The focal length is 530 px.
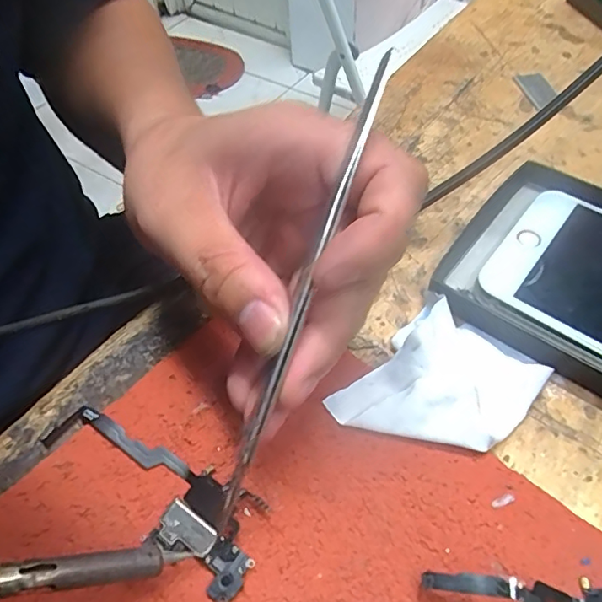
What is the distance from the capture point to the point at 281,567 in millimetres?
169

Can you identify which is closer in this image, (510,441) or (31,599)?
(31,599)

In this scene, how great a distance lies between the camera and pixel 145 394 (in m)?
0.206

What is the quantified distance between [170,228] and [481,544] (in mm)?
144

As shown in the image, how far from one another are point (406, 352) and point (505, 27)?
0.947 feet

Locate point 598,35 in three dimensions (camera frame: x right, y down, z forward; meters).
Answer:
(0.196, -0.175, 0.352)

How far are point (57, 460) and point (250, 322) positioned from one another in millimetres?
94

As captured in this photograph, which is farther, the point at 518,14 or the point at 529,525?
the point at 518,14

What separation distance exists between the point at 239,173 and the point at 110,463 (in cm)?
11.2

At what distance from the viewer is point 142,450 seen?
0.632 feet

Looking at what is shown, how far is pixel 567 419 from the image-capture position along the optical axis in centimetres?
20.0

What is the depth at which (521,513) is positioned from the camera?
0.175 meters

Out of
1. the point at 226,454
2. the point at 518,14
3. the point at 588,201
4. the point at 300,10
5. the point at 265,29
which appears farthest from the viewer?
the point at 265,29

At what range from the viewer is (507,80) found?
33.7 centimetres

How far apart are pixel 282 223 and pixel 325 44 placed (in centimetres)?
138.3

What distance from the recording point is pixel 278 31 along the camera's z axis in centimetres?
162.9

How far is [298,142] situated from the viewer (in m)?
0.168

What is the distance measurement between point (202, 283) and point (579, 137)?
0.245 meters

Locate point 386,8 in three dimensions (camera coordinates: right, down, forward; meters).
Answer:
(0.264, -0.904, 1.646)

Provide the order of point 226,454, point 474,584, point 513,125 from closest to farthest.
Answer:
point 474,584
point 226,454
point 513,125

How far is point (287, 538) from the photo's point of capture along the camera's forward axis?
0.571 ft

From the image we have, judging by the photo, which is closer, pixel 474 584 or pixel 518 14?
pixel 474 584

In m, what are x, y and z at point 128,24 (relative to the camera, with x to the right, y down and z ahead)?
(-0.108, -0.174, 0.335)
